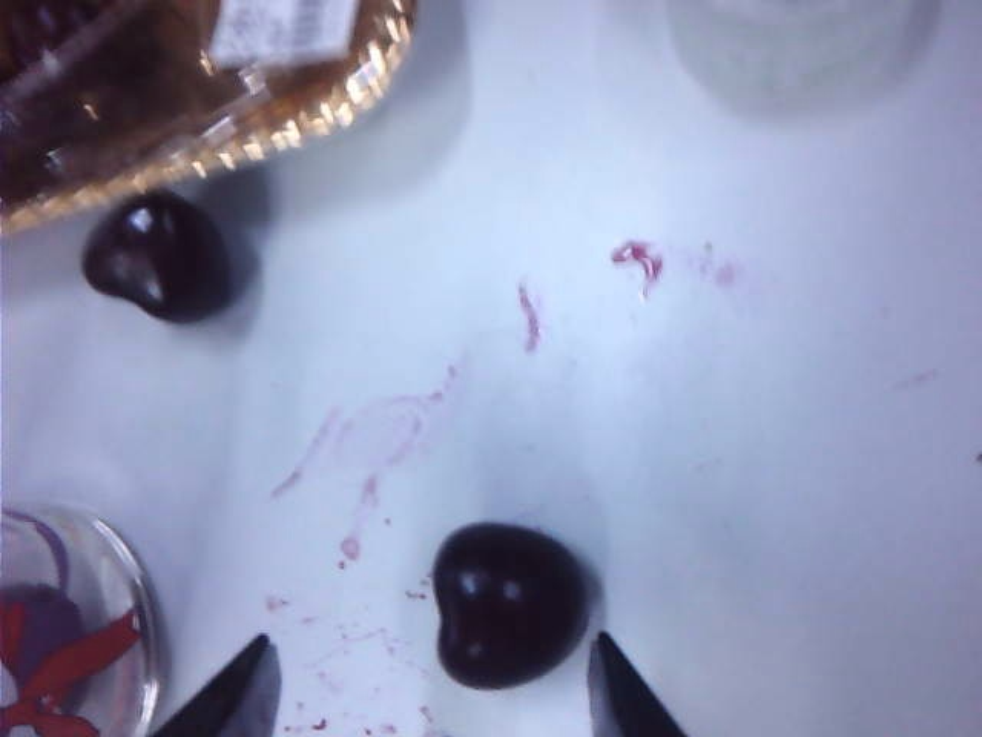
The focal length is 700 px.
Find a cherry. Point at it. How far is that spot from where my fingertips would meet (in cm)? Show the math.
Where the fingertips would meet: pixel (434, 638), depth ≈ 9.6 cm
Cherry: pixel (507, 602), depth ≈ 11.7 cm
Ahead = object depth - fingertip depth = 11.7 - 9.6 = 2.1 cm
Right of the fingertips ≈ 1.0 cm
Down from the fingertips ≈ 0.2 cm
Straight-line distance = sqrt(ahead^2 + right^2 + down^2) = sqrt(2.1^2 + 1.0^2 + 0.2^2) = 2.3 cm
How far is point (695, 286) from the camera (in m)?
0.136
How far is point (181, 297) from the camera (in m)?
0.151
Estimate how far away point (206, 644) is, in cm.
15.7
